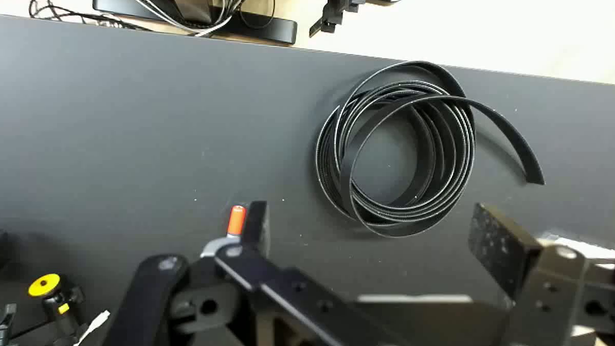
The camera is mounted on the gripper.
Is the marker at pixel (235, 219) nearer than 10in to the camera or not?
(a) No (b) Yes
(a) No
Along the viewing direction, how far away is the point at (111, 202)?
(a) 3.0in (b) 5.6in (c) 10.4in (d) 19.4in
(d) 19.4in
Distance of the marker at pixel (235, 219) relative to the point at (91, 185)?
(a) 2.5in (b) 3.6in (c) 7.5in (d) 5.2in
(c) 7.5in
The point at (519, 167) closer than the point at (91, 185)?
(a) Yes (b) No
(b) No
